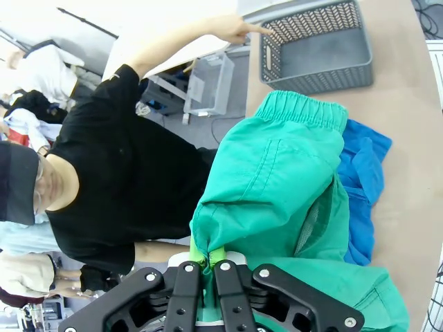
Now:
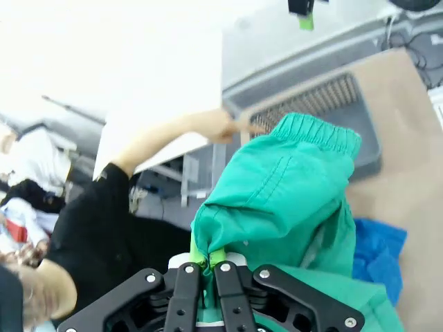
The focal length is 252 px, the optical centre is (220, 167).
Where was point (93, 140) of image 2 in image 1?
[100, 59]
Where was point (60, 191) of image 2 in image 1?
[64, 104]
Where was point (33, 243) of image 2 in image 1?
[34, 150]
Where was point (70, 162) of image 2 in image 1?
[76, 77]
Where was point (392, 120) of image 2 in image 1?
[388, 47]
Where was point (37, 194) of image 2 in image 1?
[41, 105]
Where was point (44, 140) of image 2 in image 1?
[52, 55]
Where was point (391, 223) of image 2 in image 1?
[377, 130]
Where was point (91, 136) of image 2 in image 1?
[98, 55]
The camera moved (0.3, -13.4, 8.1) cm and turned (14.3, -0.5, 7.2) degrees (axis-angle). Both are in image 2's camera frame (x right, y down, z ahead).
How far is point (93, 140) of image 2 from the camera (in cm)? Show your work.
Same point in image 1: (100, 59)
Lens distortion: too large to triangulate
Depth ≈ 323.2 cm
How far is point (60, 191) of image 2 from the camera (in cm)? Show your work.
Same point in image 1: (64, 104)
Lens distortion: too large to triangulate
Depth ≈ 251.9 cm
